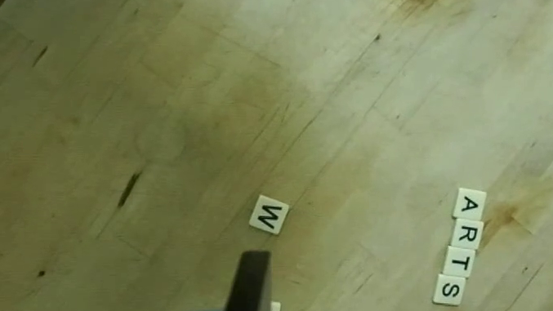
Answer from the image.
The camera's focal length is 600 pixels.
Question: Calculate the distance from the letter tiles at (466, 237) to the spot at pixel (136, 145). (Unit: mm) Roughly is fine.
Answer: The Euclidean distance from the letter tiles at (466, 237) to the spot at pixel (136, 145) measures 205mm.

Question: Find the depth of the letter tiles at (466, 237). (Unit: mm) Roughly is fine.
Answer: The camera sees the letter tiles at (466, 237) at a depth of 364mm.

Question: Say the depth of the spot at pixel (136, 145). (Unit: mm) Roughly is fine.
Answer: From where the picture was taken, the spot at pixel (136, 145) is about 338mm away.

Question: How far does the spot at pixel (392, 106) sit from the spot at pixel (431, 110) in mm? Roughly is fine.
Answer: The distance from the spot at pixel (431, 110) to the spot at pixel (392, 106) is 25mm.

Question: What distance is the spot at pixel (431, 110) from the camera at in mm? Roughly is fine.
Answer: Along the camera's viewing axis, the spot at pixel (431, 110) is 359mm out.

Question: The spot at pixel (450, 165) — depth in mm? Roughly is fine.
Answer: In this image, the depth of the spot at pixel (450, 165) is roughly 363mm.

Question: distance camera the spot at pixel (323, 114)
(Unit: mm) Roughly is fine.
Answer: The camera sees the spot at pixel (323, 114) at a depth of 351mm.

